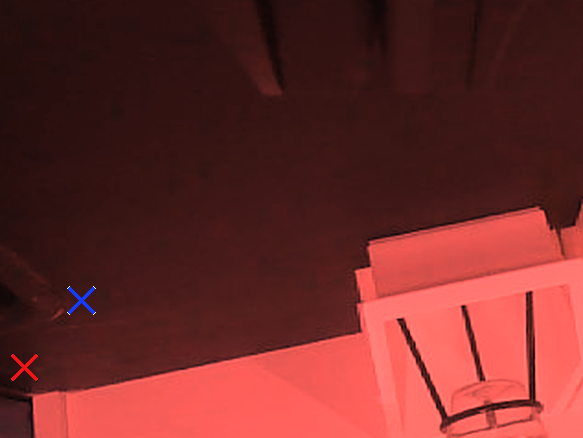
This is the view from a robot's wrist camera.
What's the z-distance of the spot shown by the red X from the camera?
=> About 0.719 m
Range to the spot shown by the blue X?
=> About 0.634 m
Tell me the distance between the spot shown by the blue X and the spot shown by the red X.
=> About 0.120 m
